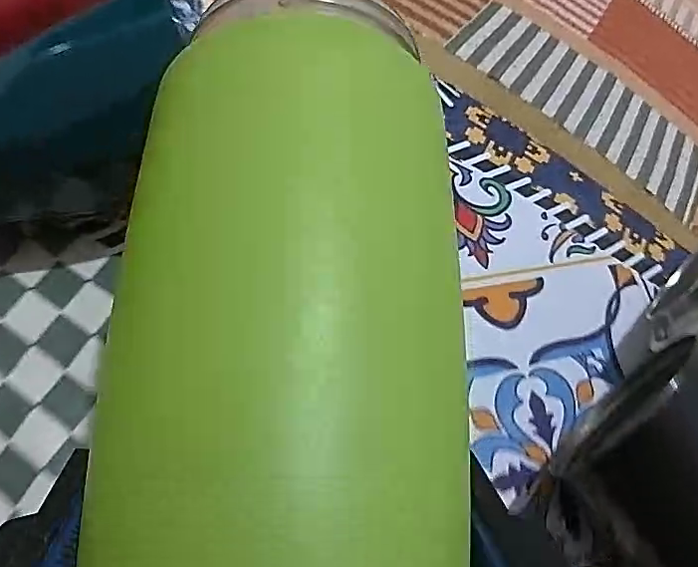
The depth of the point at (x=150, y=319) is 3.5 in.
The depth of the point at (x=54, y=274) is 7.5 in.
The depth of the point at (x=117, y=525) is 3.0 in.
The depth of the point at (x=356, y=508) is 2.9 in.
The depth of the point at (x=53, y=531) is 3.2 in.
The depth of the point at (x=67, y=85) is 5.9 in.
